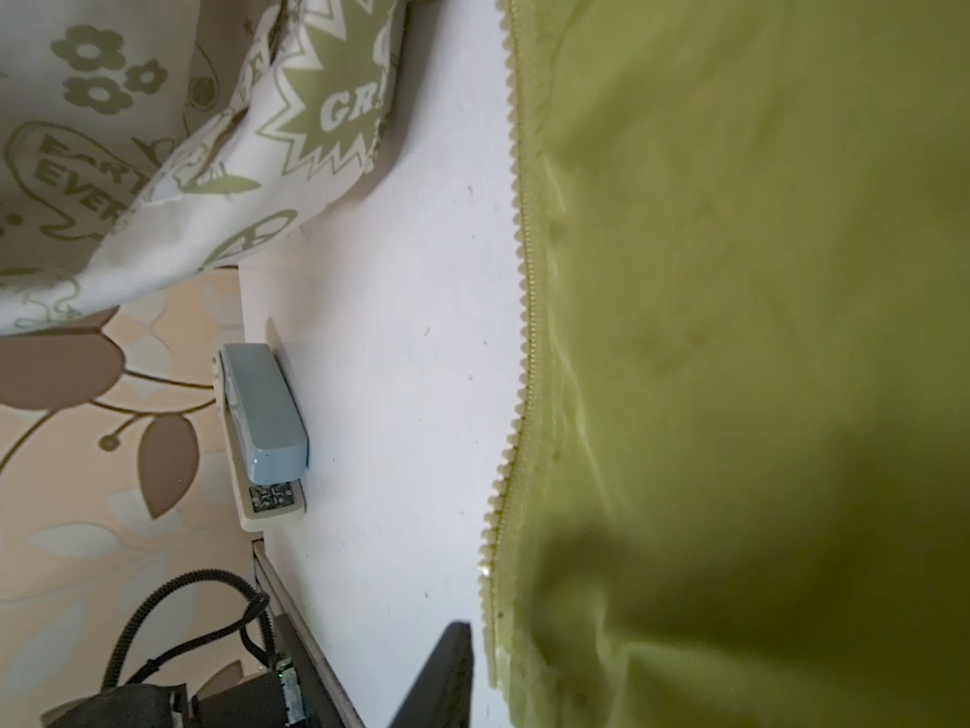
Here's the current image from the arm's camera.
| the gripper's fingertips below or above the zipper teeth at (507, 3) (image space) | below |
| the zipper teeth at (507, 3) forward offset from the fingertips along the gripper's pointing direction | 7.3 cm |
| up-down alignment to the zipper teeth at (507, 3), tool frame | up by 10.7 cm |
